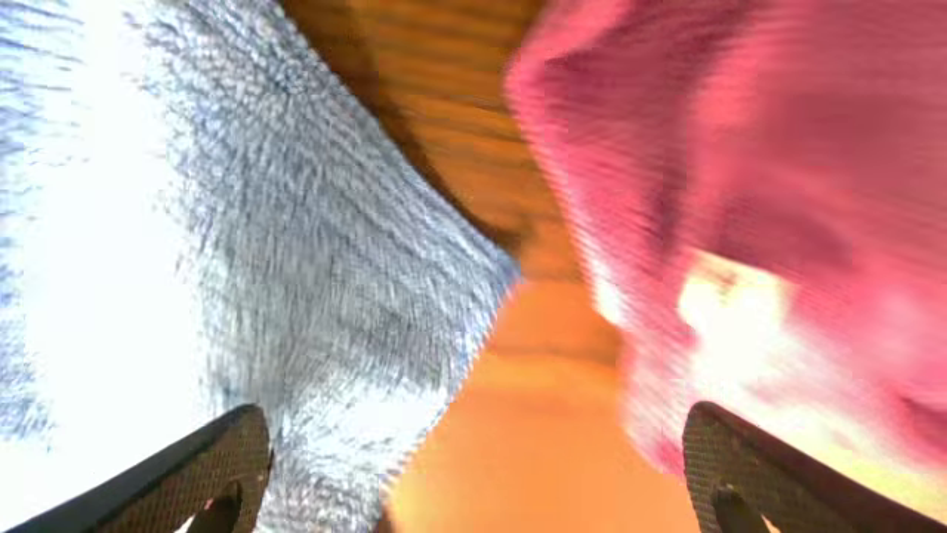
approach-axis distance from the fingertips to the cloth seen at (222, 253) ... 4 cm
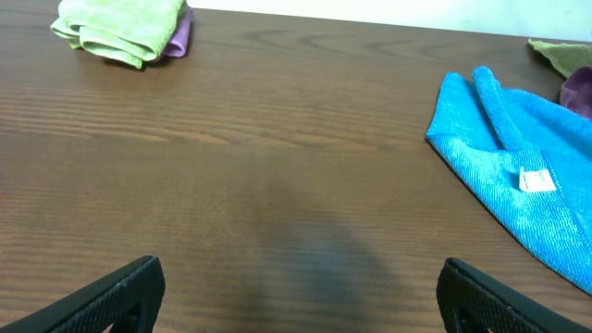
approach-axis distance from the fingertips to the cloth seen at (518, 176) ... 19 cm
